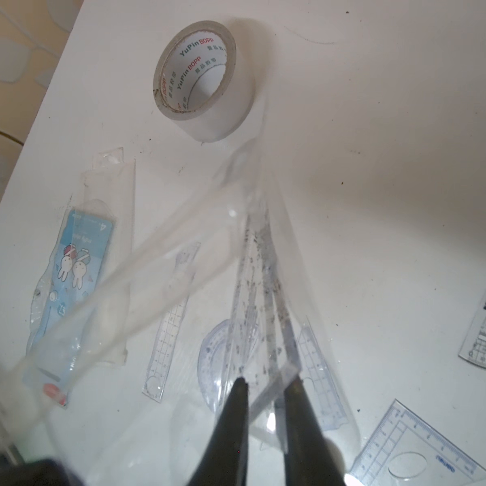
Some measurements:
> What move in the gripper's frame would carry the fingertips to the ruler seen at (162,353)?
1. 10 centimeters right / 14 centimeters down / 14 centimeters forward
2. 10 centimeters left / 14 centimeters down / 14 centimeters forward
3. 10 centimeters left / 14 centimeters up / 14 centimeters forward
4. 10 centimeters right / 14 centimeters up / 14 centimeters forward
2. 10 centimeters left / 14 centimeters down / 14 centimeters forward
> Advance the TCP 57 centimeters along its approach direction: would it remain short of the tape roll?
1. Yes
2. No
2. No
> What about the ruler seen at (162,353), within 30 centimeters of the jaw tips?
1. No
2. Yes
2. Yes
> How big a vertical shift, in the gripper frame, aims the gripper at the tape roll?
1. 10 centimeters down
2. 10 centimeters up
2. 10 centimeters up
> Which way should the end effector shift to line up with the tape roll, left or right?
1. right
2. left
2. left
